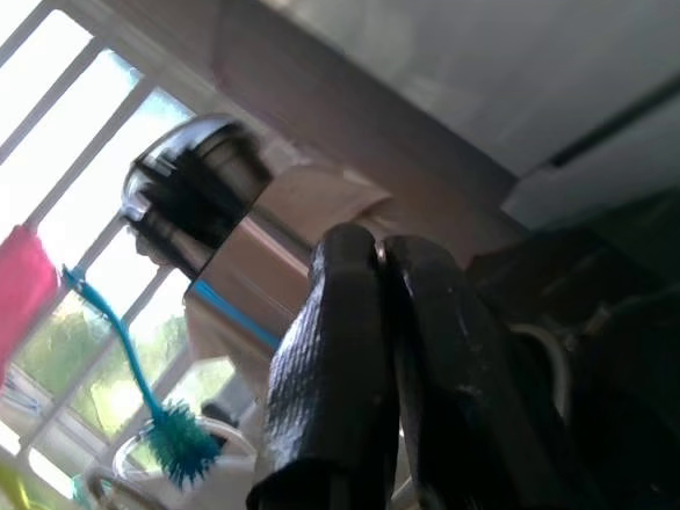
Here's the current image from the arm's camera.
Prompt: what depth is the spot at (x=252, y=334) at
Response: 389mm

Prompt: Checking: how far is the spot at (x=64, y=189) from my camera right now?
Response: 689mm

Prompt: Let me know the depth of the spot at (x=590, y=340).
Response: 230mm

